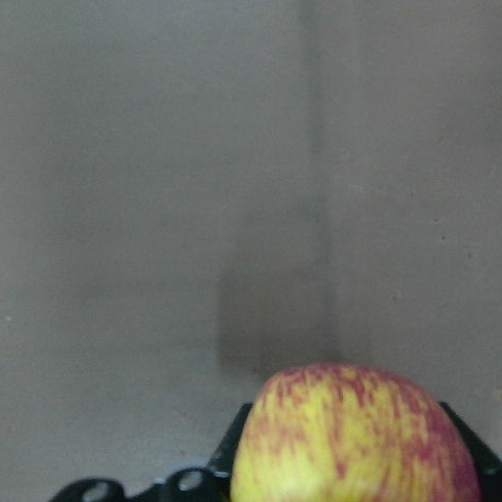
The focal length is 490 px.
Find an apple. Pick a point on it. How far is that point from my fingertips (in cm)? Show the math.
Where the fingertips would meet: pixel (343, 427), depth: about 16.0 cm
Apple: pixel (337, 433), depth: about 10.3 cm
Forward = object depth - fingertip depth = 10.3 - 16.0 = -5.7 cm
Right of the fingertips: about -0.6 cm
Down from the fingertips: about -1.9 cm
Straight-line distance = sqrt(forward^2 + right^2 + down^2) = sqrt((-5.7)^2 + (-0.6)^2 + (-1.9)^2) = 6.0 cm
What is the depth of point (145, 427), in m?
0.158
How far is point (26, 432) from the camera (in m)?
0.161
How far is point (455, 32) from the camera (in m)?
0.148
